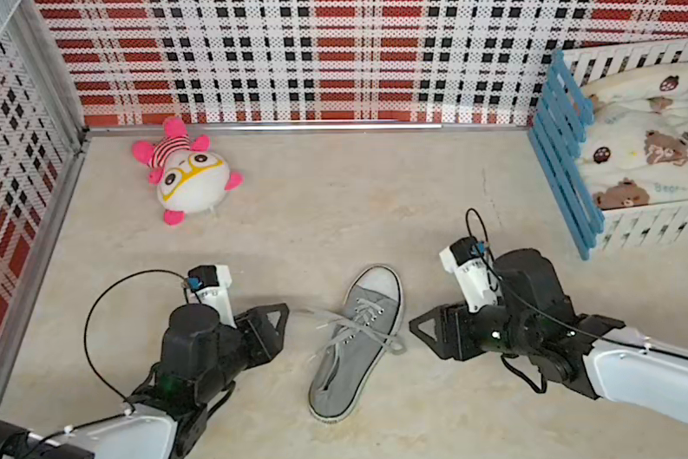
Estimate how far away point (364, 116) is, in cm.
128.7
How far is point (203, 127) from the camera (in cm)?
129.4
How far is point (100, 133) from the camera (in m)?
1.27
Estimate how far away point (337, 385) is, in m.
0.85
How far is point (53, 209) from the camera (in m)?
1.18
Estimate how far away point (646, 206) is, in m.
1.00
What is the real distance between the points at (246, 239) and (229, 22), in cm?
38.2
